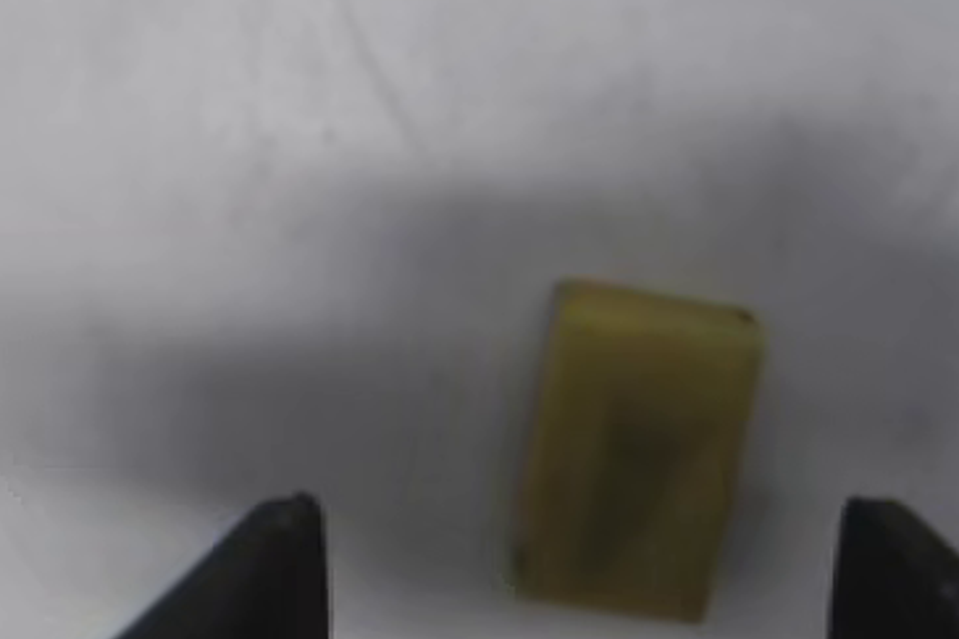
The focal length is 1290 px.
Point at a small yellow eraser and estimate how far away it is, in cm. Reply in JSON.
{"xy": [642, 443], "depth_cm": 12.9}
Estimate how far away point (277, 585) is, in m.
0.100
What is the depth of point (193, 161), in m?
0.132
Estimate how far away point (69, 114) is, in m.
0.130
